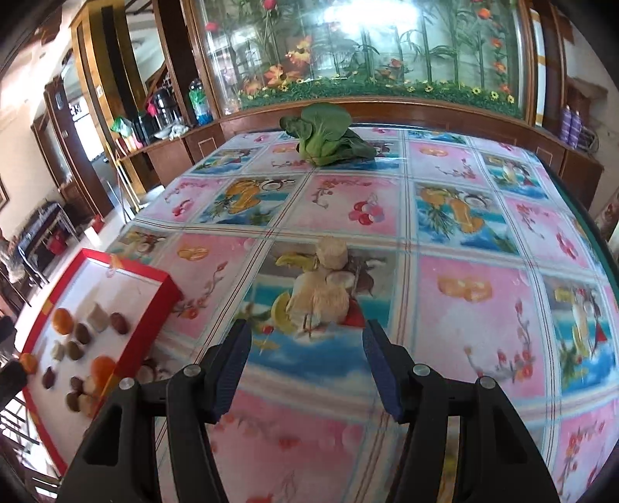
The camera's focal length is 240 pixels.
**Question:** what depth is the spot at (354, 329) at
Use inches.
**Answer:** roughly 6.4 in

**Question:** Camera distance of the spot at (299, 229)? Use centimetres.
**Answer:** roughly 25.1 cm

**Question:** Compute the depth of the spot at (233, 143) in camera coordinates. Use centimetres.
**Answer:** roughly 52.9 cm

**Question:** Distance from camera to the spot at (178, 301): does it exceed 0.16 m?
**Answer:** yes

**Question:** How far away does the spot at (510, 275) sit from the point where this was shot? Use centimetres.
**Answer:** roughly 16.2 cm

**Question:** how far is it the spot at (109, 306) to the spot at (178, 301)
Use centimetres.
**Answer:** roughly 10.9 cm

